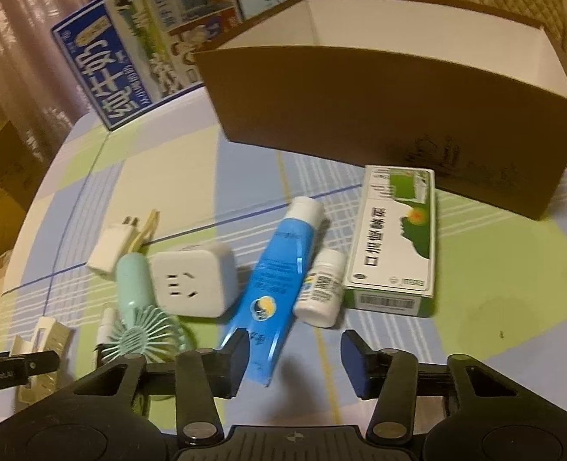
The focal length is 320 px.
The actual distance between point <317, 289> and point <72, 86> is close to 164.2 centimetres.
The range from the camera to point <72, 86> is 121.8 centimetres.
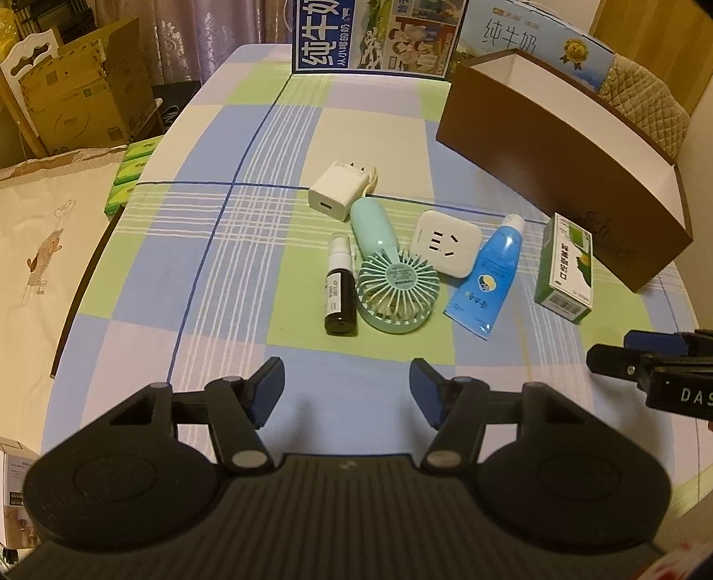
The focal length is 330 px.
The actual distance between point <137, 164> and point <334, 230> is close to 57.4 centimetres.
The range from the camera to point <334, 352> is 24.2 centimetres.
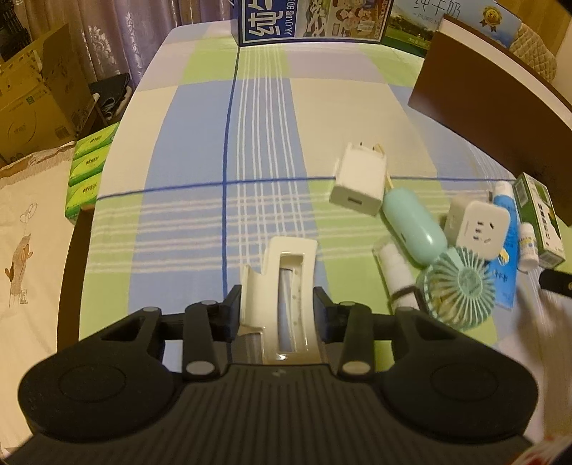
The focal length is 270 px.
The actual distance between point <447, 133> and point <298, 339> is close to 31.1 centimetres.
The range from the camera to point <298, 339> is 14.0 centimetres.
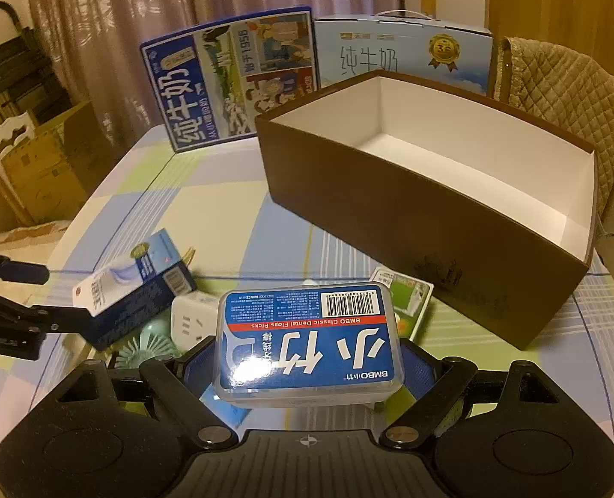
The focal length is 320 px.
The actual distance between point <315, 75> and point <162, 434> is close to 53.7 centimetres.
The range from the camera to point <409, 305> is 24.6 centimetres.
